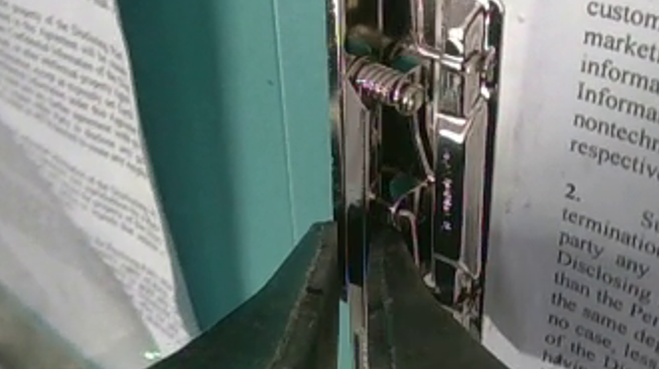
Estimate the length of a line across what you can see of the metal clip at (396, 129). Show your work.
Actual span ≈ 2.8 cm
Endpoints: (331, 132), (495, 126)
Span in the image = √((495 − 331)² + (132 − 126)²) = 164 px
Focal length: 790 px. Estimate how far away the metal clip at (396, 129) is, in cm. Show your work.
Distance = focal length × actual span ÷ span in the image = 790 × 2.8 ÷ 164 = 13.5 cm
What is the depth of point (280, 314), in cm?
9.7
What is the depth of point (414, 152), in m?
0.13
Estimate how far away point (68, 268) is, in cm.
27.2
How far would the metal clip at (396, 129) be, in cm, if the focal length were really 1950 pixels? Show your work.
Distance = focal length × actual span ÷ span in the image = 1950 × 2.8 ÷ 164 = 33.3 cm
